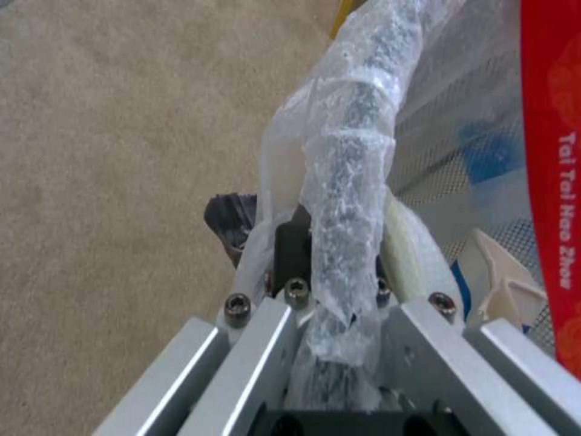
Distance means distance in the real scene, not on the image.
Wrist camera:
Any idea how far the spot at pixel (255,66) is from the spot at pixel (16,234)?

49.2 cm

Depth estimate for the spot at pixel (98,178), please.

Somewhere near 43.8 cm.

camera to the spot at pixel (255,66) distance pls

Its depth is about 67.7 cm.

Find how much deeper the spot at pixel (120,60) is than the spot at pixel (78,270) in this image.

Something like 17.0 cm.

